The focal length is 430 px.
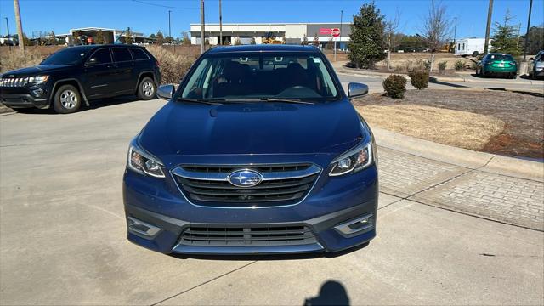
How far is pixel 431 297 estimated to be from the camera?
2975 millimetres

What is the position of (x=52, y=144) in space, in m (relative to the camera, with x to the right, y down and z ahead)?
(-3.87, -0.16, 7.53)

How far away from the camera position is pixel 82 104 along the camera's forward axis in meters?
12.6

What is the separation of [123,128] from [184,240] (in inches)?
256

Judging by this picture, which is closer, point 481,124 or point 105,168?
point 105,168

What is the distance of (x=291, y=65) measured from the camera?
4562 millimetres

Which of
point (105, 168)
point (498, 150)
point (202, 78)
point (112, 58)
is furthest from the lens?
point (112, 58)

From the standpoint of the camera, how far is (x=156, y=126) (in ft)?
11.5

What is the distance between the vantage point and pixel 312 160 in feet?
9.42

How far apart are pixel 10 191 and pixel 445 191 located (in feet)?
17.0

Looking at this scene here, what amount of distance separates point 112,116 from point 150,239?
8.18 metres

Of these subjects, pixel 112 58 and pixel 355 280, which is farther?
pixel 112 58

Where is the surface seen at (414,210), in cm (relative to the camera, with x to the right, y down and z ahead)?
(151, 61, 454)

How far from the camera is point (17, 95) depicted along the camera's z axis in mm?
10523

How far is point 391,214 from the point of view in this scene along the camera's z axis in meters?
4.41

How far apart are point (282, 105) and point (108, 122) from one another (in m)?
6.89

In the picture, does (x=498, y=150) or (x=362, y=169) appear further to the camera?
(x=498, y=150)

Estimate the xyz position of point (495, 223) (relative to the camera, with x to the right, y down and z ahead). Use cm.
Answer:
(222, 70, 425)

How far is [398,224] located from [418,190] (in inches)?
45.5

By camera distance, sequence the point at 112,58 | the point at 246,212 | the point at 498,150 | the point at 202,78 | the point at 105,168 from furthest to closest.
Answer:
the point at 112,58
the point at 498,150
the point at 105,168
the point at 202,78
the point at 246,212

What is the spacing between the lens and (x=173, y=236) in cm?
290

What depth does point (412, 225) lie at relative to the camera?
4141mm

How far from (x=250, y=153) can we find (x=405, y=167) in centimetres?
383
